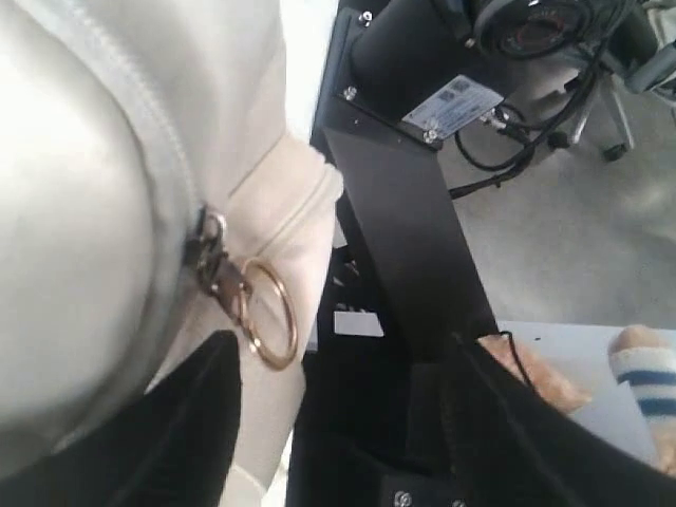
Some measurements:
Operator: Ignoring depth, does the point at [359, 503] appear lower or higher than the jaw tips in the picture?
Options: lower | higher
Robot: lower
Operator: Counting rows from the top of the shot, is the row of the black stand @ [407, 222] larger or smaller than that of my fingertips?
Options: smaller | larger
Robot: smaller
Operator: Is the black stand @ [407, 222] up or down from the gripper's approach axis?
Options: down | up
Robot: down
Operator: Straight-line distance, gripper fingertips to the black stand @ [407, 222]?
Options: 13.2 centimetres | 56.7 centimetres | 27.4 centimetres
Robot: 27.4 centimetres
